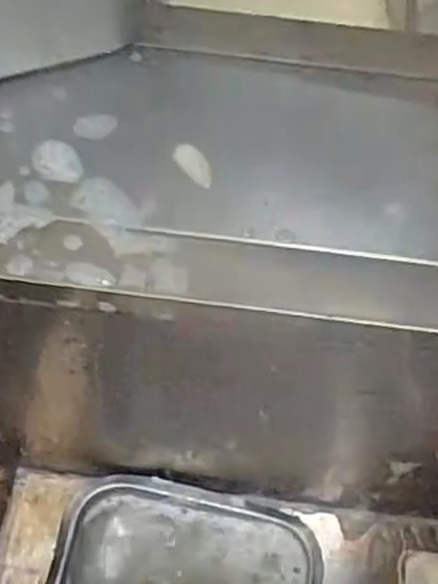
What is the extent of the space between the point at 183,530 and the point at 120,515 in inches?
2.08

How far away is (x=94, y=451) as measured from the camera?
59.9cm

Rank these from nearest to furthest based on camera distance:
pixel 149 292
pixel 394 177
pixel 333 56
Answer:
pixel 149 292 < pixel 394 177 < pixel 333 56

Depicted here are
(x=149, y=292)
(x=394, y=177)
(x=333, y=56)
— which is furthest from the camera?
(x=333, y=56)

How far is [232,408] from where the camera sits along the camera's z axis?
540 millimetres

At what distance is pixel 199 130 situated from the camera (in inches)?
17.75

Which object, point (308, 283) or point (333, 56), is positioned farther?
point (333, 56)

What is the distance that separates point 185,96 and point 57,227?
11.6 centimetres

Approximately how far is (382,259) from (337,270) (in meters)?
0.026

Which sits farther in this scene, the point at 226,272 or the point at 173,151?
the point at 173,151

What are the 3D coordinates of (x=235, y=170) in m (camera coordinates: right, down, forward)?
(0.009, -0.068, 0.440)

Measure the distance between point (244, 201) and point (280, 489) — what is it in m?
0.307

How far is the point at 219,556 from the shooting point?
602 millimetres

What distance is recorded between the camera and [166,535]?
61.0 centimetres

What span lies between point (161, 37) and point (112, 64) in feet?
0.150

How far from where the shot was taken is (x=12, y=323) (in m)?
0.442

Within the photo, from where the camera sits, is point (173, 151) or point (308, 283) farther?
point (173, 151)

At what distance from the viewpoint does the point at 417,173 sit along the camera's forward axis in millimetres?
445

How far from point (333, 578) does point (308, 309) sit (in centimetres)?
32.3

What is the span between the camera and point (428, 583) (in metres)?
0.531

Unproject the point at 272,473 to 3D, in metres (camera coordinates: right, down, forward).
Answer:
(0.044, 0.148, 0.622)

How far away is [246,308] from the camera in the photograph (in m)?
0.395

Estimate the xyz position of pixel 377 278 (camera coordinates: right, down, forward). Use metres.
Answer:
(0.083, -0.007, 0.408)
